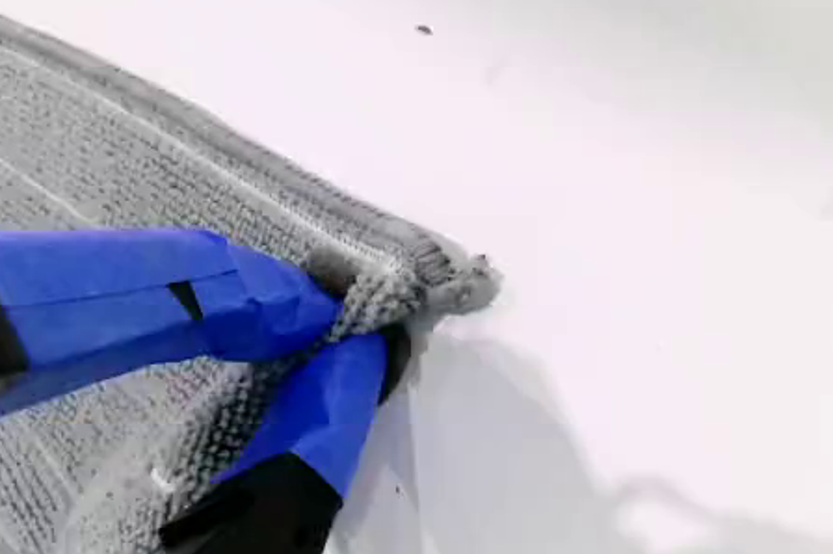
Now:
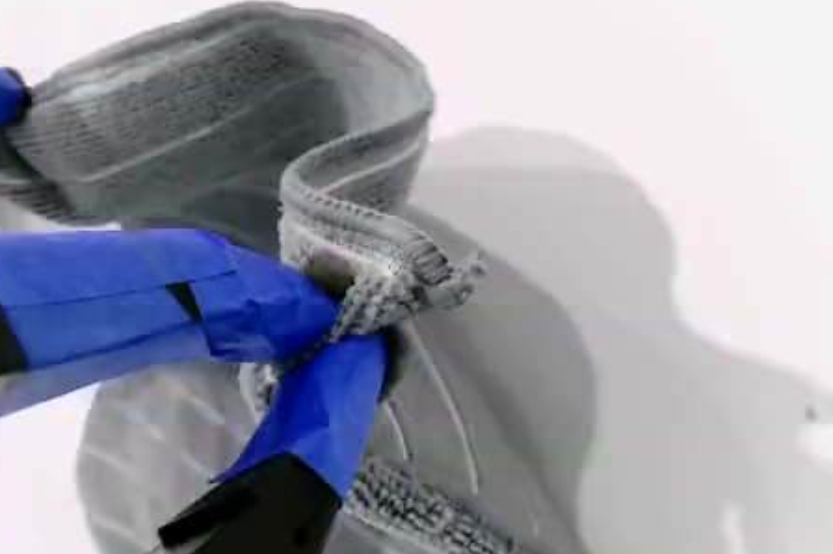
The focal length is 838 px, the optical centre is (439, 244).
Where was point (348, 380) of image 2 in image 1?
on the gripper
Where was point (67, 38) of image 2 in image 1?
out of view
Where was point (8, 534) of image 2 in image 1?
out of view
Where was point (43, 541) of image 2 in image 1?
out of view
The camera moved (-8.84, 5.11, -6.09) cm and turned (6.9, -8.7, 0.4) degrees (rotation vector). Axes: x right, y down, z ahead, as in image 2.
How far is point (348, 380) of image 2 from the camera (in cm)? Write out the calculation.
Same point in image 1: it moves with the camera, so can't triangulate
Depth by eye ≈ 11.9 cm
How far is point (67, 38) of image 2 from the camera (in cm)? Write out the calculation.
Same point in image 1: out of view, so can't triangulate
Depth by eye ≈ 39.7 cm
